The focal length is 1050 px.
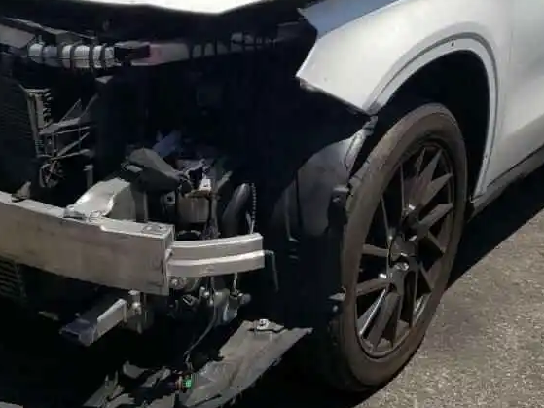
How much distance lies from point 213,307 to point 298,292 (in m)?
0.25

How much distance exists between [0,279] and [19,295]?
68 millimetres

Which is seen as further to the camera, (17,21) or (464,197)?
(464,197)

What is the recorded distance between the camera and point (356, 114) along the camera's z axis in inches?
103

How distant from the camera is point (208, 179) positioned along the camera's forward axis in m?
2.52

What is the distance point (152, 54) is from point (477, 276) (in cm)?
206

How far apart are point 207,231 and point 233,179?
16 cm

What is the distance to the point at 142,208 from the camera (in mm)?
2480

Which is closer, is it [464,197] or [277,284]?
[277,284]

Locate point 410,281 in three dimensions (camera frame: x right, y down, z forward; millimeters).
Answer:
(416, 232, 3228)

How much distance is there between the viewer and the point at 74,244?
2369 millimetres

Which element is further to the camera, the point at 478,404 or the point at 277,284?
the point at 478,404

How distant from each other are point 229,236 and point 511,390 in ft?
3.99

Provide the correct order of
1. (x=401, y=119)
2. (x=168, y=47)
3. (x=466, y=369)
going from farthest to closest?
(x=466, y=369) → (x=401, y=119) → (x=168, y=47)

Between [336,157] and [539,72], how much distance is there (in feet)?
4.41

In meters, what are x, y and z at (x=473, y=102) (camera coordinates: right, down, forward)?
(0.64, -0.32, 3.35)

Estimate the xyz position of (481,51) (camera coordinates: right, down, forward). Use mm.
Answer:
(636, -465, 3196)

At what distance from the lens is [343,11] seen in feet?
8.66

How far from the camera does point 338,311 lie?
2742mm

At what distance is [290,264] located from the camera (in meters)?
2.69

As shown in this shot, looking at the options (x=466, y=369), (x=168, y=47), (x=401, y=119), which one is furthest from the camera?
(x=466, y=369)

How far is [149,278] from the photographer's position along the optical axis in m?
2.36

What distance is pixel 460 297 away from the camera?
389 centimetres
